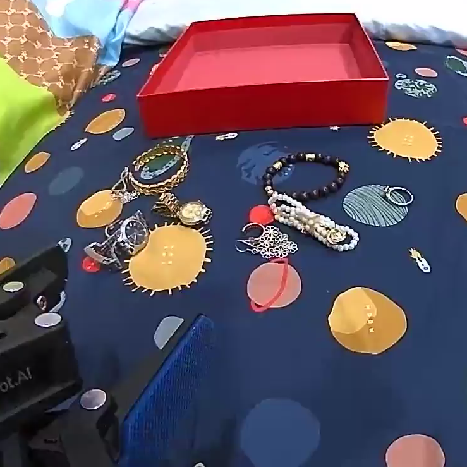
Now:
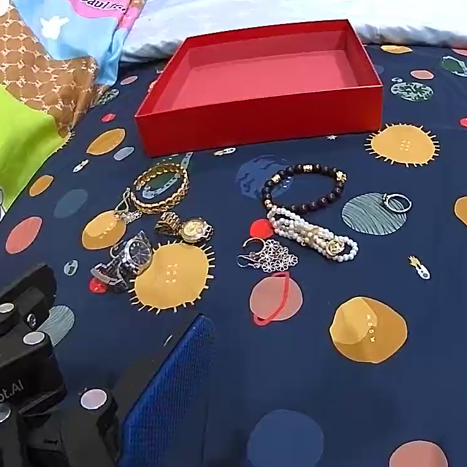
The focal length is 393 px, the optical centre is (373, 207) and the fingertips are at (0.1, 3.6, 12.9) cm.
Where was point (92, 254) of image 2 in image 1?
[86, 232]
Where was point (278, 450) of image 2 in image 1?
[273, 440]
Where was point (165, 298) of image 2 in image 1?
[160, 280]
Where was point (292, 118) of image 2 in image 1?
[296, 106]
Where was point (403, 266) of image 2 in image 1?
[404, 258]
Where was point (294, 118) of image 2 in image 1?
[297, 107]
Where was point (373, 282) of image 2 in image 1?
[373, 273]
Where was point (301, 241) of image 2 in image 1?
[302, 229]
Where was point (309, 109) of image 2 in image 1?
[314, 98]
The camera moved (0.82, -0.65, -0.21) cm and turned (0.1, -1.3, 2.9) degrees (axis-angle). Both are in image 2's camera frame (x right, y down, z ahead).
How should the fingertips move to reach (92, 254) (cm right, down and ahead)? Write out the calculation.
Match in image 1: (86, 232)
Lens distortion: too large to triangulate
Depth ≈ 25.5 cm
Right of the camera ≈ -22.6 cm
Down from the camera ≈ 3.8 cm
From the fingertips = (right, down, depth) - fingertips = (-22.6, 3.8, 25.5) - (0.1, 3.6, 12.9) = (-22.7, 0.2, 12.6) cm
Between the fingers? no
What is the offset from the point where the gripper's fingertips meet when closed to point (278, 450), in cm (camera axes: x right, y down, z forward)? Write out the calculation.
Match in image 1: (273, 440)
Lens distortion: too large to triangulate
Depth ≈ 17.2 cm
Right of the camera ≈ -4.9 cm
Down from the camera ≈ 12.7 cm
From the fingertips = (right, down, depth) - fingertips = (-4.9, 12.7, 17.2) - (0.1, 3.6, 12.9) = (-5.0, 9.1, 4.3) cm
Between the fingers? no
